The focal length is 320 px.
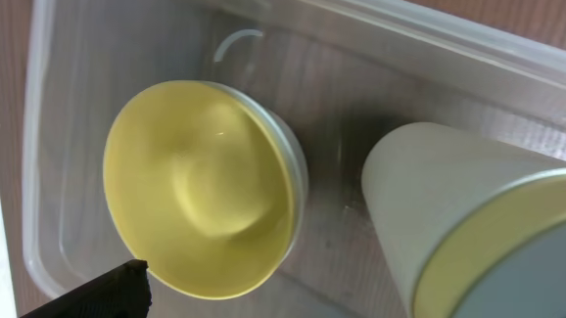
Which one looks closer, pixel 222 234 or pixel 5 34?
pixel 222 234

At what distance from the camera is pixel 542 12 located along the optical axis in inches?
5.82

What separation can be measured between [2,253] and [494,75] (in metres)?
0.50

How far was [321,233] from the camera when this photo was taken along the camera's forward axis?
0.705 feet

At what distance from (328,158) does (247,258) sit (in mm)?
82

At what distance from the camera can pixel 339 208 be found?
0.677 feet

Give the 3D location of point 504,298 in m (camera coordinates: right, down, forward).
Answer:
(0.045, 0.029, 0.062)

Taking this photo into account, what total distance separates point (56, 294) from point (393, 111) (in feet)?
1.31

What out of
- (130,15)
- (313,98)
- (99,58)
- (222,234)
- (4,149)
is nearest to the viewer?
(313,98)

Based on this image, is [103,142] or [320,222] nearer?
[320,222]

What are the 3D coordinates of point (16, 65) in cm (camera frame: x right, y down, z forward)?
(-24.8, -8.7, 30.5)

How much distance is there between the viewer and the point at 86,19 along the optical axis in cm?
26.1

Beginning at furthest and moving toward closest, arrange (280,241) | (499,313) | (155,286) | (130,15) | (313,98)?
(155,286) > (130,15) > (313,98) > (280,241) > (499,313)

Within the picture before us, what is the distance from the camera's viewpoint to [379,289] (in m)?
0.21

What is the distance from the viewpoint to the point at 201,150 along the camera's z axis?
221 millimetres

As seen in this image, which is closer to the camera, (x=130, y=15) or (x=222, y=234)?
(x=222, y=234)

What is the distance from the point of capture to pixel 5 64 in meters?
0.31

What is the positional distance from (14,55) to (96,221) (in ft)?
0.56

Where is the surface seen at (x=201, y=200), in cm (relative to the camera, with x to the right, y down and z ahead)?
(-5.8, 2.9, 22.7)

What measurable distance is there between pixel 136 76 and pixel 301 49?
13.6cm

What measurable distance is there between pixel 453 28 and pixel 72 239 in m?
0.37

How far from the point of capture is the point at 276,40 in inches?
7.98

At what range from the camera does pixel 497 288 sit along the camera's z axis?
0.06 meters
